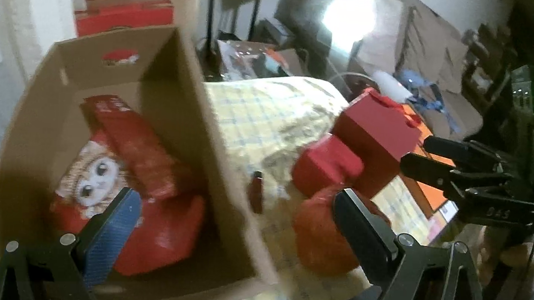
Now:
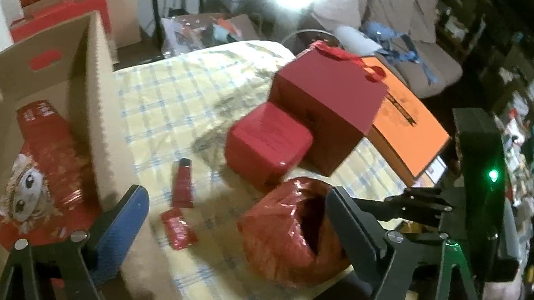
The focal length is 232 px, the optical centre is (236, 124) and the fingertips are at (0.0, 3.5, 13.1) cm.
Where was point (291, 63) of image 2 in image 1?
[353, 104]
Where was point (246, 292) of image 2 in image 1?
[300, 288]
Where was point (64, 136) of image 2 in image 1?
[150, 134]
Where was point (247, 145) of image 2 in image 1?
[318, 166]
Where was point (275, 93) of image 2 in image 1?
[338, 127]
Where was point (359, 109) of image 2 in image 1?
[401, 149]
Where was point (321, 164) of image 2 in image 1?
[365, 190]
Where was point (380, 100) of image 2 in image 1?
[416, 144]
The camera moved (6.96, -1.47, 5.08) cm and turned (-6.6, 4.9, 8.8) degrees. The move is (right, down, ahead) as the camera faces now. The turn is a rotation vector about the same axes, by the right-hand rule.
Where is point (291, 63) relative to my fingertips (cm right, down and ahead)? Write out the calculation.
Same point in image 1: (353, 104)
Lens distortion: too large to triangulate
Depth by eye ≈ 26.6 cm
Right of the camera ≈ 6.6 cm
Down from the camera ≈ -7.4 cm
Offset = (right, down, depth) − fingertips = (6.6, -7.4, 26.6) − (0.0, 3.5, 13.1) = (6.6, -10.9, 13.5) cm
Between the fingers? no
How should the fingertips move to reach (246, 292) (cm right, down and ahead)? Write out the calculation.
Same point in image 1: (300, 288)
Lens distortion: large, but it has little effect on this depth
Without the rotation = (300, 288) rotated by (6.6, -4.9, -8.8) degrees = (296, 239)
Parallax in y = 239 − 292 = -53 px
Pixels from centre = 239 − 124 = 115 px
Depth = (focal length × move down − pixels from centre × move ahead) ÷ parallax = (232 × (-1.47) − 115 × 5.08) ÷ (-53) = (-341.04 − 584.2) ÷ (-53) = -925.24 ÷ (-53) = 17.5 cm
Right of the camera ≈ 1.0 cm
Down from the camera ≈ 15.7 cm
Offset = (right, down, depth) − fingertips = (1.0, 15.7, 17.5) − (0.0, 3.5, 13.1) = (1.0, 12.2, 4.4) cm
Between the fingers? no
